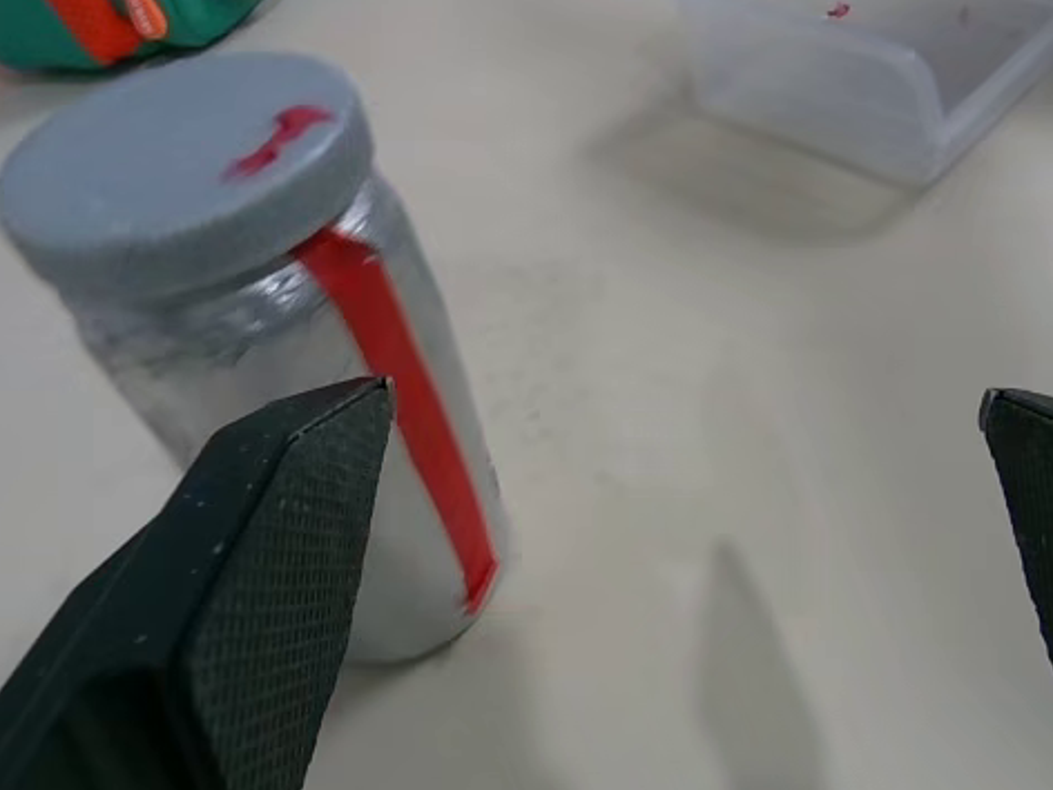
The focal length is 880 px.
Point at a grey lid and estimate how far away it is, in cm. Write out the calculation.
Location: (126, 199)
Edges: (9, 234), (362, 116)
Span in pixels = sqrt((362 - 9)^2 + (234 - 116)^2) = 372 px
Real span: about 4.8 cm
Distance = focal length * real span / span in pixels = 880 * 4.8 / 372 = 11.4 cm
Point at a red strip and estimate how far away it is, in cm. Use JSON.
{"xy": [349, 271], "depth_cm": 12.5}
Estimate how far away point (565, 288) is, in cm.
25.8
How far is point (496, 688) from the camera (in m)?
0.175
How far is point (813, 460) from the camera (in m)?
0.204
